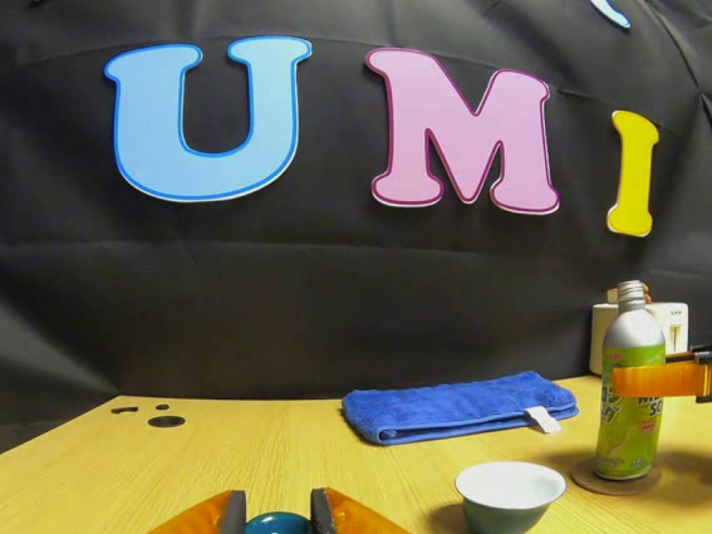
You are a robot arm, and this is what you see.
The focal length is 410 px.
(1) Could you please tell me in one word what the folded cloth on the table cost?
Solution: Unknown
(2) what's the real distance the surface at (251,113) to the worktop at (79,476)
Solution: 0.58 m
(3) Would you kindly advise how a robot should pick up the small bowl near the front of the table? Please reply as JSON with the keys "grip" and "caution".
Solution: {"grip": "pinch the rim or hold both sides gently", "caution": "keep it level and avoid squeezing hard, as it may be breakable"}
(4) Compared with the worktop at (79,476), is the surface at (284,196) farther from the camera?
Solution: Yes
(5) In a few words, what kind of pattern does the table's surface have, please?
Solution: A light wood grain
